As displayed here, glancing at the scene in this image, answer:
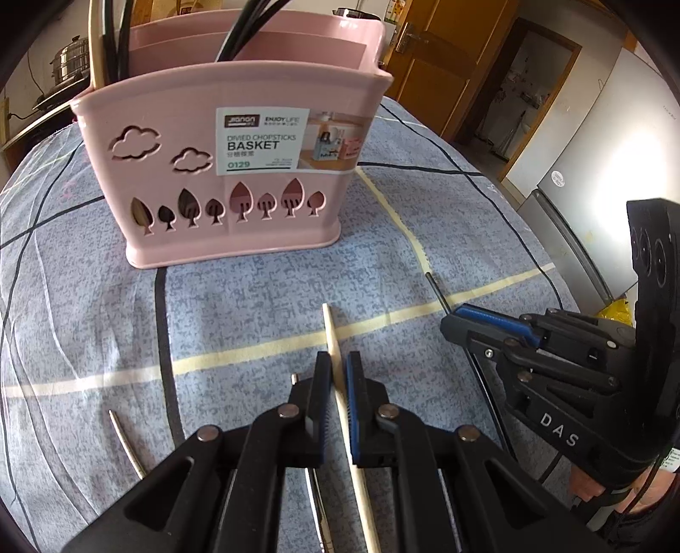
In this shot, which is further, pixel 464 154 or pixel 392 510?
pixel 464 154

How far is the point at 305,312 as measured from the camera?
0.451ft

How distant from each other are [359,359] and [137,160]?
0.441 feet

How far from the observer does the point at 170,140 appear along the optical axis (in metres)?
0.078

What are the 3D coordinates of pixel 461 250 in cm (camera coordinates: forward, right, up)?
(19.4, 10.1, 3.4)

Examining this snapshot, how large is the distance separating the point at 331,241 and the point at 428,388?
107 mm

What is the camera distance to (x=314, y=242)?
0.528ft

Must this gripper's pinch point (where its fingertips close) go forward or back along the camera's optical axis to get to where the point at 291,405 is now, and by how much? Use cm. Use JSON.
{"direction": "back", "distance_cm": 4.9}

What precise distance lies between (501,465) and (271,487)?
0.061 metres

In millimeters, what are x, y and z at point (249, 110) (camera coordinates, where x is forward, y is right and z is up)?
(81, -34, 72)

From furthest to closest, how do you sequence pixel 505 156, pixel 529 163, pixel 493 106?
pixel 505 156
pixel 493 106
pixel 529 163

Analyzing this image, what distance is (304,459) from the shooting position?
66mm

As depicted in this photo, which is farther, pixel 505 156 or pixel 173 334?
pixel 505 156

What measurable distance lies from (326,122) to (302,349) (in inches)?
4.19

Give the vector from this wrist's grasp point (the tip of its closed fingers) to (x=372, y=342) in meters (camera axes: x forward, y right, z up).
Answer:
(0.006, 0.019, 0.008)

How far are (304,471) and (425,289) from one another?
130 mm

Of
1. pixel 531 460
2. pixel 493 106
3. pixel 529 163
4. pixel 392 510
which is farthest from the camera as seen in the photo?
pixel 493 106

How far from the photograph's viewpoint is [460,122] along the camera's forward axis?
1375 millimetres

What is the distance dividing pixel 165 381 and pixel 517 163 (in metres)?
3.020

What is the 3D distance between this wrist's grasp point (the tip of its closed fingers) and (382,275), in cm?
6.2

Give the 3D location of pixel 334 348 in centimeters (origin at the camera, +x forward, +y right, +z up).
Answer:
(12.6, -0.1, -2.7)

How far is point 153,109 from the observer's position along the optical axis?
0.063 metres

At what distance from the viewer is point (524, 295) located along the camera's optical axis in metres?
0.190

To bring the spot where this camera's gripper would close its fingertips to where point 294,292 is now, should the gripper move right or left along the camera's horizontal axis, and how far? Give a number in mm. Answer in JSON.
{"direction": "left", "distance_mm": 23}

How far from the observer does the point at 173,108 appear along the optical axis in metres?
0.066

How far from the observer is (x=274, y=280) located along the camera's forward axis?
142mm

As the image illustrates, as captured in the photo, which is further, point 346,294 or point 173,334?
point 346,294
